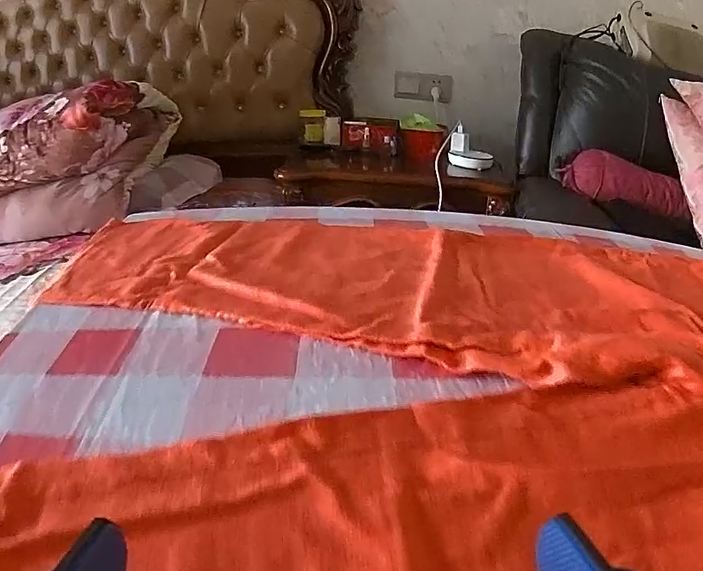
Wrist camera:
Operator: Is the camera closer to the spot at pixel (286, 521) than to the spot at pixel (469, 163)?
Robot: Yes
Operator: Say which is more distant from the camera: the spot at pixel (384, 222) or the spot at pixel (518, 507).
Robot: It would be the spot at pixel (384, 222).
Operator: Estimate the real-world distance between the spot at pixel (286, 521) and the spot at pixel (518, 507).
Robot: 10.4 cm or so.
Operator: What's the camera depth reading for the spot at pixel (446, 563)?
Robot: That's 17.5 cm.
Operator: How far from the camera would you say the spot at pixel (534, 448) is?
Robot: Its depth is about 23.1 cm.
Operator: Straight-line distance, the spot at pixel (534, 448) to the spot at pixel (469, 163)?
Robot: It's about 112.6 cm.
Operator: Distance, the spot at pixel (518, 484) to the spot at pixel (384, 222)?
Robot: ~36.5 cm
